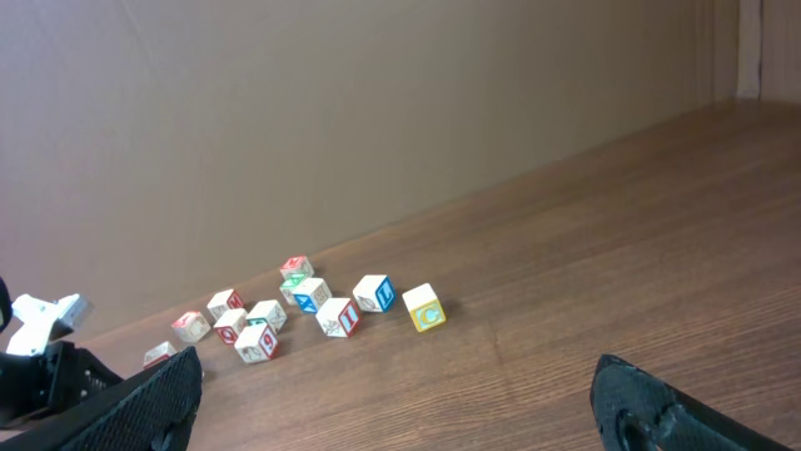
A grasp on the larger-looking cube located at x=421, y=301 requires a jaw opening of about 0.030 m.
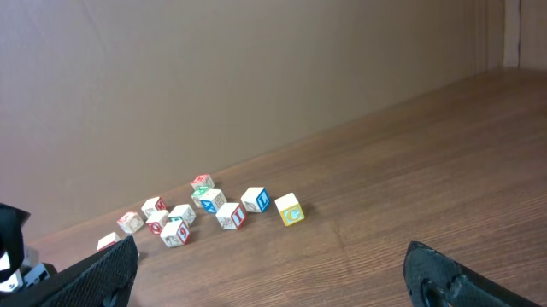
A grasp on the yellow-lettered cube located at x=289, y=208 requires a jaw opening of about 0.028 m.
